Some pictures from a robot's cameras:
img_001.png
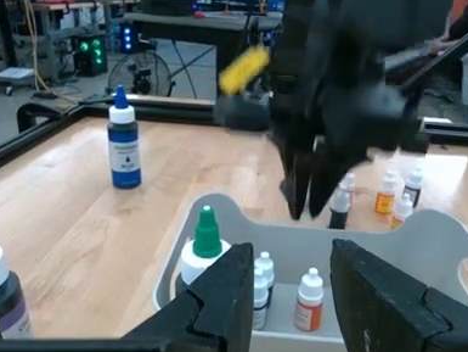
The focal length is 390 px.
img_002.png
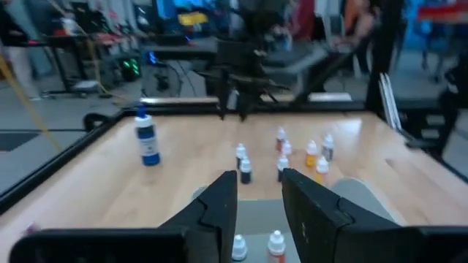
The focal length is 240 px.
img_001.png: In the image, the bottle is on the left.
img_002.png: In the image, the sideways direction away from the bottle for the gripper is right.
